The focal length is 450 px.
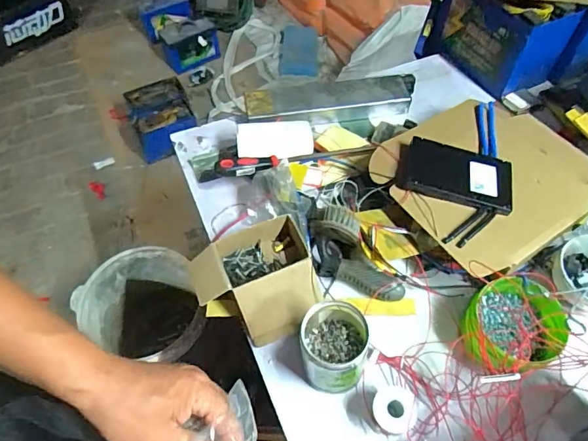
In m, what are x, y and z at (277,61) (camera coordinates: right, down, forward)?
(-0.074, -0.733, 2.071)

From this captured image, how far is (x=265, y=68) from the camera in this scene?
2061 millimetres

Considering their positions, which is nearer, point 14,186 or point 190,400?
point 190,400

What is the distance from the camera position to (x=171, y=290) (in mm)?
1341

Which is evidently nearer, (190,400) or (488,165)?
(190,400)

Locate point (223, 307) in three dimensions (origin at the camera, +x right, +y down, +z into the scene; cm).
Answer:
(-10.6, 13.2, 68.0)

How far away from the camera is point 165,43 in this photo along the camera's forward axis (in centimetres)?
201.6

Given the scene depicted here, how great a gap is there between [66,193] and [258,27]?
45.12 inches

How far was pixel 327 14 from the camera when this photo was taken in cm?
199.6

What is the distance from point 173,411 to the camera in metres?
0.367

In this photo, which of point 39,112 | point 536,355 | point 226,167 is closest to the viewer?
point 536,355

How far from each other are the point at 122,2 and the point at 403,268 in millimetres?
2350

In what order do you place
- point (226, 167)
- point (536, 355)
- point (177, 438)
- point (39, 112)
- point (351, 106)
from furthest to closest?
point (39, 112)
point (351, 106)
point (226, 167)
point (536, 355)
point (177, 438)

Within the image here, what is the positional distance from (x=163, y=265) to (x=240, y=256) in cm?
58.1

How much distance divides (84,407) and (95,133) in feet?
5.735

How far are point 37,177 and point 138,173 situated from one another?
0.421 metres

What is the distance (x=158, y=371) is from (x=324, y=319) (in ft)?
0.893

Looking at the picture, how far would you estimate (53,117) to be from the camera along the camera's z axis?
1960 mm

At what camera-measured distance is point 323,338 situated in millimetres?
596

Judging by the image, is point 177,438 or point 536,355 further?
point 536,355

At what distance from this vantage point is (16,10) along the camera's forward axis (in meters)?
2.088

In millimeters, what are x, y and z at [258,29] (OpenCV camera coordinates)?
(-165, -901, 2128)

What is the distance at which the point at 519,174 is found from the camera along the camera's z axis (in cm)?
70.7
